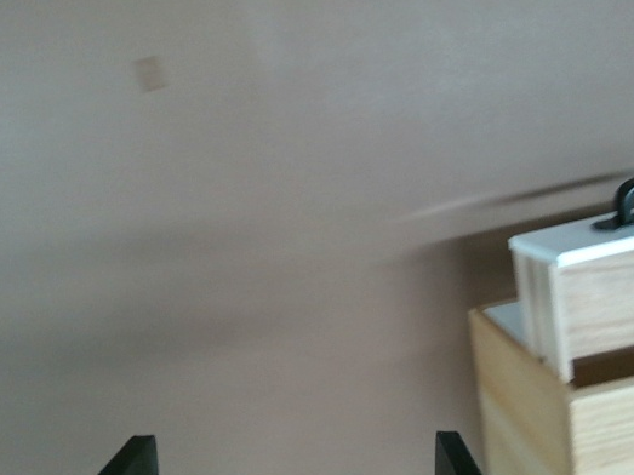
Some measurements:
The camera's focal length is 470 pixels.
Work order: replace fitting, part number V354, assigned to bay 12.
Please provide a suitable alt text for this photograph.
A blurred view of a plain pale surface, with light wooden box-like objects and a black handle-like part at the right edge.
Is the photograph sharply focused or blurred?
The photograph is somewhat blurred.
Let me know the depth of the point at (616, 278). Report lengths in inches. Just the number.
15.3
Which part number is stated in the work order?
Part number V354
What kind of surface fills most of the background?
A plain, pale greyish-beige surface fills most of the background.
